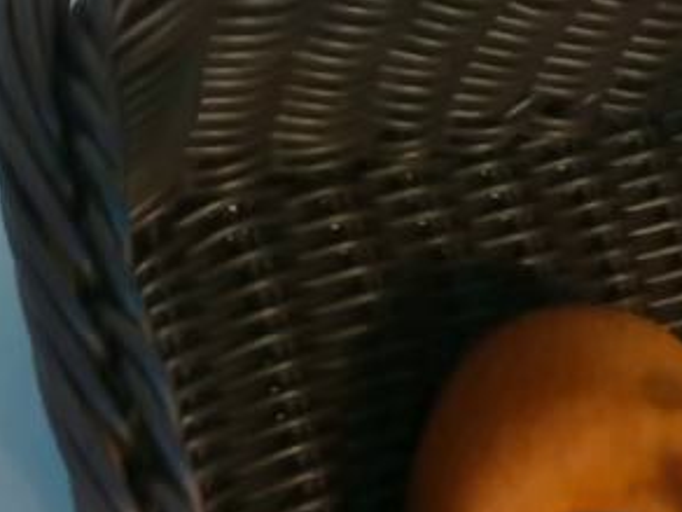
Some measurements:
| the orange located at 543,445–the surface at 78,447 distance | 1.8 inches |
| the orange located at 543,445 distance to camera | 4.7 inches |
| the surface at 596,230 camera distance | 5.7 inches |
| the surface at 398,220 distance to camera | 5.4 inches |
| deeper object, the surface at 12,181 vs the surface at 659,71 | The surface at 659,71 |
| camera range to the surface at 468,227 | 5.5 inches |
